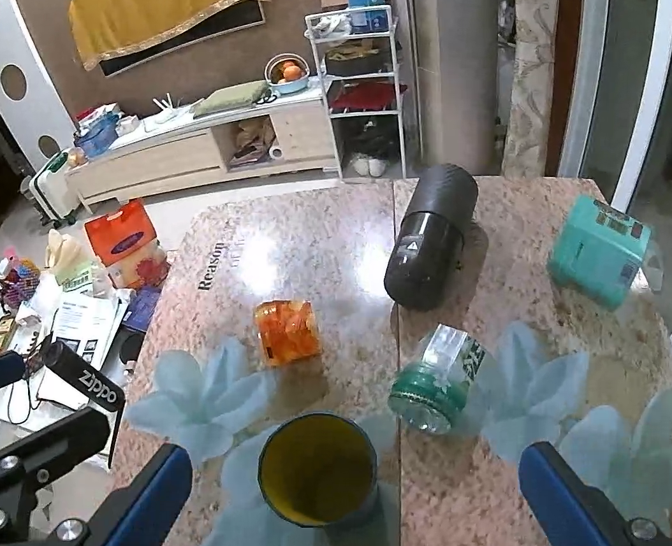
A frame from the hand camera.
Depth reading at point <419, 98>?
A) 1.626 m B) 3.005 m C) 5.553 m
A)
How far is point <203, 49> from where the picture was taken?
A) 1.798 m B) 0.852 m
A)
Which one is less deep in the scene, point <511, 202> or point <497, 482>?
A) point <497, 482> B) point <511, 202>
A)
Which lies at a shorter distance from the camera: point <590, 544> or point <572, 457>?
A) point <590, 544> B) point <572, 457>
A)
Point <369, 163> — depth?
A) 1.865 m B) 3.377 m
A)
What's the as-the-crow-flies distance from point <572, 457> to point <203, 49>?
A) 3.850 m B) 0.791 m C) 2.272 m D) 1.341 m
C)
